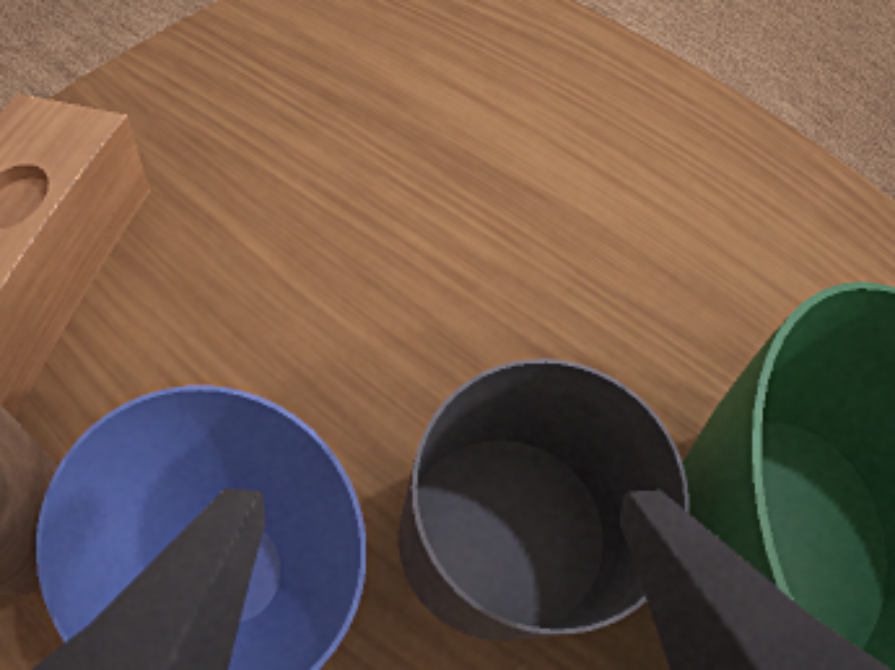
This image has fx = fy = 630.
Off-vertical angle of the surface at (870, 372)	9 degrees
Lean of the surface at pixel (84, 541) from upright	27 degrees
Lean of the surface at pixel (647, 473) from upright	1 degree
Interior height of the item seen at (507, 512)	5.4 centimetres
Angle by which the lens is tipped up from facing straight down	31 degrees
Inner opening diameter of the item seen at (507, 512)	6.6 centimetres
